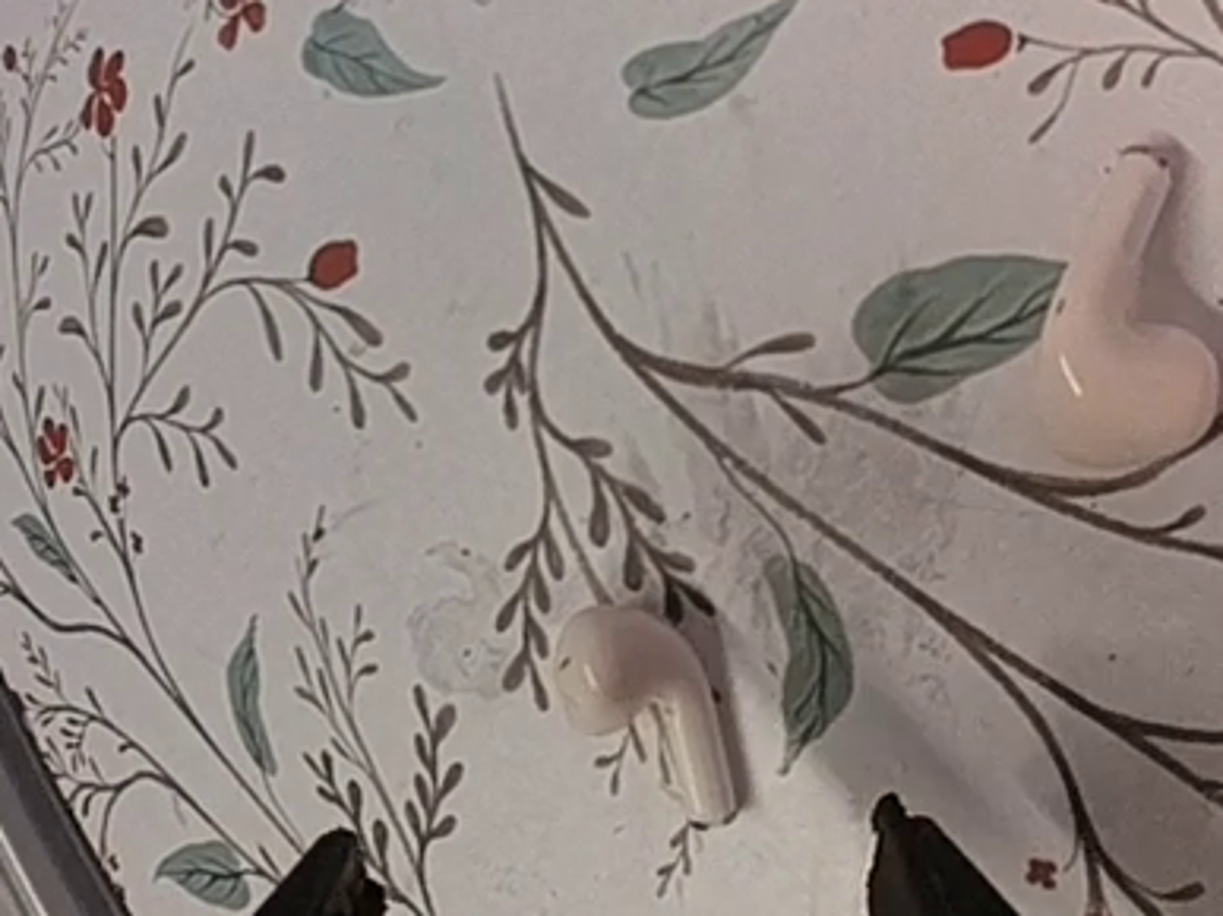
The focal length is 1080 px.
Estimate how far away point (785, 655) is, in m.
0.123
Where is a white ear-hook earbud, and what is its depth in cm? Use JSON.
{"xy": [624, 661], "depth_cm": 12.6}
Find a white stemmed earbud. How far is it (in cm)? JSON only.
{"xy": [1123, 386], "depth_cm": 9.3}
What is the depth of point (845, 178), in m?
0.121
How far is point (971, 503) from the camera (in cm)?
11.2
